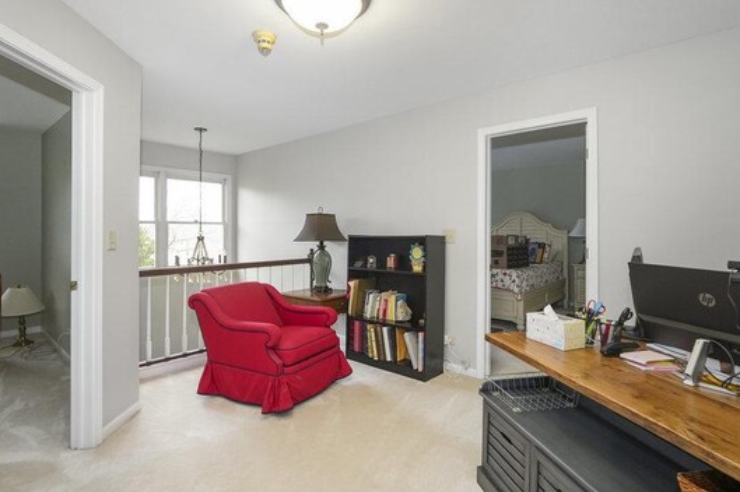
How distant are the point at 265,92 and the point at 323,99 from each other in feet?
1.70

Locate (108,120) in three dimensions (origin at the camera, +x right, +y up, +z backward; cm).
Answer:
(-162, 78, -239)

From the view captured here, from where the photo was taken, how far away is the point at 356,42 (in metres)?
2.42

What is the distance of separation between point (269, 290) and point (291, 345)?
34.6 inches

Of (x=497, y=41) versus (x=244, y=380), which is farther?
(x=244, y=380)

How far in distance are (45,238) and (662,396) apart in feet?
19.7

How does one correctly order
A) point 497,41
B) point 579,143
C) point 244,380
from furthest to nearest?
point 579,143, point 244,380, point 497,41

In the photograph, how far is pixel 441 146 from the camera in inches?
139

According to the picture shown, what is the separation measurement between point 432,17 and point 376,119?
197 cm

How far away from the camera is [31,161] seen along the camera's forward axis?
487cm

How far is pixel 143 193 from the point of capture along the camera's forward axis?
5.29 metres

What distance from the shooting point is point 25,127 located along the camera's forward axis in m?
4.57

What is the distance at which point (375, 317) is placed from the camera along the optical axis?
370 cm

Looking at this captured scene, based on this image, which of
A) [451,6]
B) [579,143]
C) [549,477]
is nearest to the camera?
[549,477]

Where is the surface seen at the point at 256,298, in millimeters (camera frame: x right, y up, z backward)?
(-975, -447, -3374)

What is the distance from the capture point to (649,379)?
1.39m

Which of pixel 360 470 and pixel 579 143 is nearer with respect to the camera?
pixel 360 470

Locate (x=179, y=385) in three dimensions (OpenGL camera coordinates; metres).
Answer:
(-1.57, -1.15, -3.28)

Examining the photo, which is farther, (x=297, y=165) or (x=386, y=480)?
(x=297, y=165)

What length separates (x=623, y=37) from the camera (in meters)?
2.30

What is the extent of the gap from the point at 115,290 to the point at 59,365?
2.05m

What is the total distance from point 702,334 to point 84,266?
10.0 ft

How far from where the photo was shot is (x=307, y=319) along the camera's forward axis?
3396mm
